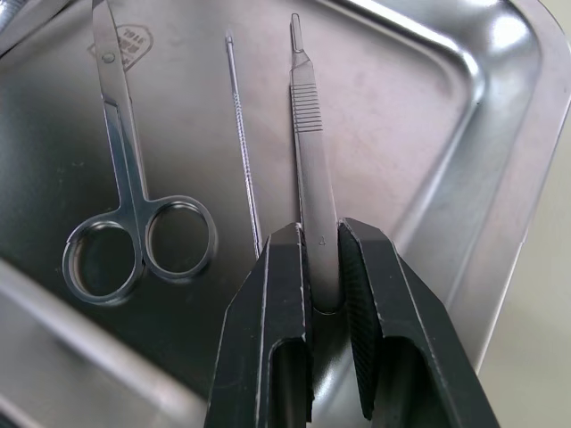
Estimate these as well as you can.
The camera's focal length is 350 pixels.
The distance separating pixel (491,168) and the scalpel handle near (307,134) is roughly 2 inches.
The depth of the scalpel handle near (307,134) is 5 inches.
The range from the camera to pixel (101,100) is 5 inches.
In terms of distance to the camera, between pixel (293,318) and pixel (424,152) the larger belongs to pixel (424,152).
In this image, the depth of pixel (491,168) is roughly 4 inches.
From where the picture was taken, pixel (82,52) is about 5 inches away.
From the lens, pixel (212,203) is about 4 inches away.
